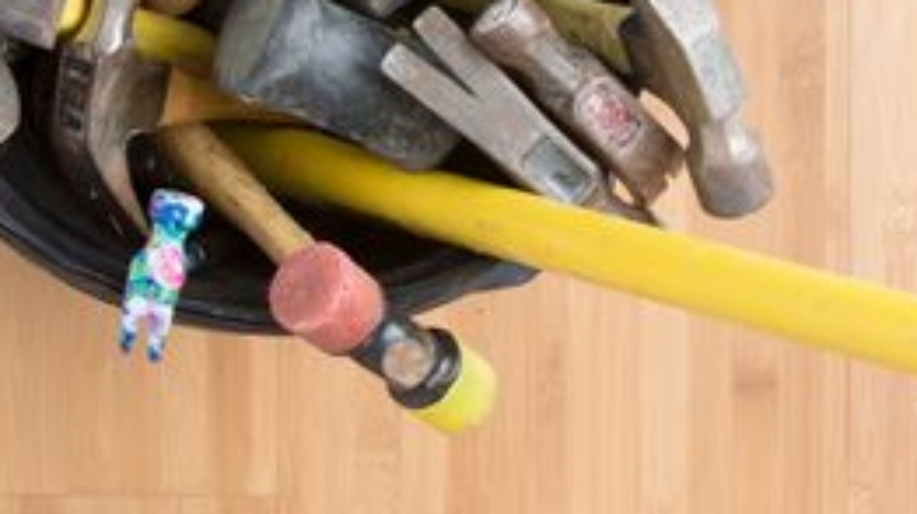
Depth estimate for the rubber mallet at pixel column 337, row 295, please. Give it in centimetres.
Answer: 156 centimeters, roughly.
